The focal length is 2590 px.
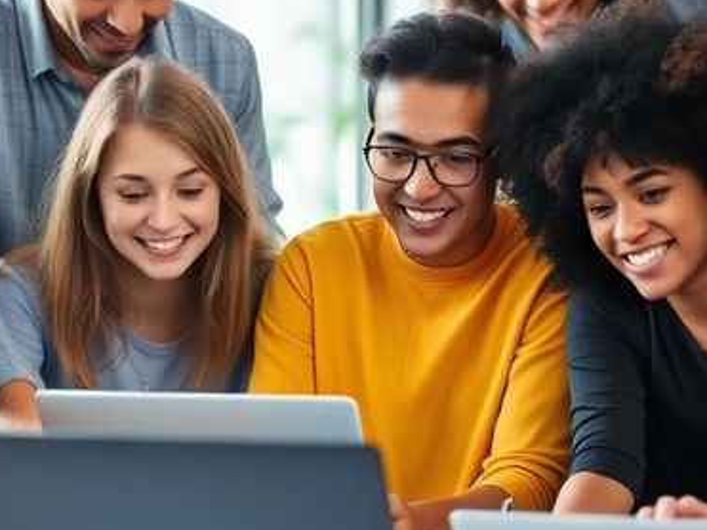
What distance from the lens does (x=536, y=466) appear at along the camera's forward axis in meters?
3.08

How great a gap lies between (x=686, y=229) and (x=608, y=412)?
23 centimetres

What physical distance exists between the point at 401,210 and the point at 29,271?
51 centimetres

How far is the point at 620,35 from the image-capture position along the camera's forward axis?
3.09m

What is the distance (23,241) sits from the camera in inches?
140

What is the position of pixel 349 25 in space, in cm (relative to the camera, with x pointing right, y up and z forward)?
(-1, 58, 636)

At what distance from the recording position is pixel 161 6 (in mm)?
3564

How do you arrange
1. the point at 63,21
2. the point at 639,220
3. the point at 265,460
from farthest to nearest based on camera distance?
the point at 63,21, the point at 639,220, the point at 265,460

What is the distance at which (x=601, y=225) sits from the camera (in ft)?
9.76

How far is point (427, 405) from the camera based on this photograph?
10.6ft

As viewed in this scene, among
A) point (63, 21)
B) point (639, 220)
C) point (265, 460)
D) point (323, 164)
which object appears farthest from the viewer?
point (323, 164)

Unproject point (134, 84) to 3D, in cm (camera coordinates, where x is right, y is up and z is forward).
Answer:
(-28, 23, 332)

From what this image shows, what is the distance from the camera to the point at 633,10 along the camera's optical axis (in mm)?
3166

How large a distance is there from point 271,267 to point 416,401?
0.31 meters

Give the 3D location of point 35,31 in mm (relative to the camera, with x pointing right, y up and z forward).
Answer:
(-439, 322, 3597)

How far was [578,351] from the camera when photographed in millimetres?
3044

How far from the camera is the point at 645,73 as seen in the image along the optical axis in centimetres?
301

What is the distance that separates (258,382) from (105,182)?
12.7 inches

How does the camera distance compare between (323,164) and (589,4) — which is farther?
(323,164)

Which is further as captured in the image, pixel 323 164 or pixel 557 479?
pixel 323 164

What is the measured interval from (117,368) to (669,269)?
781mm

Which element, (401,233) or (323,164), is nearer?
(401,233)

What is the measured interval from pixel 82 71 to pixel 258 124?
298 millimetres
